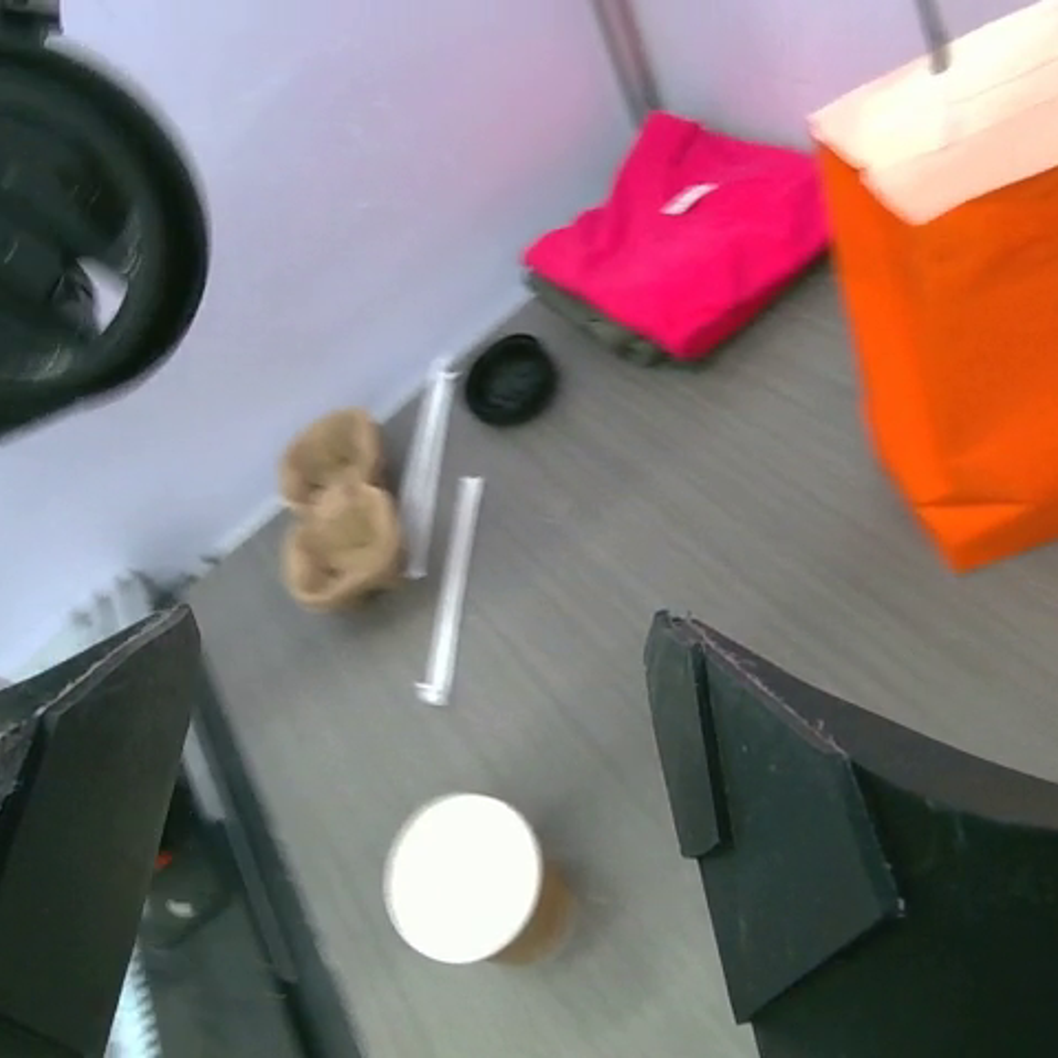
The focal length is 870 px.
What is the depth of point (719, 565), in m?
0.608
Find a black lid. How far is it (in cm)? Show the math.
Location: (512, 380)
Endpoints: (470, 409), (549, 357)
Apparent span = sqrt((549 - 470)**2 + (409 - 357)**2) = 95 px
True span ~ 8.6 cm
Distance = focal length * true span / apparent span = 870 * 8.6 / 95 = 78.8 cm
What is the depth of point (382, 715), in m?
0.669
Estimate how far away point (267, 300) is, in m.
0.829
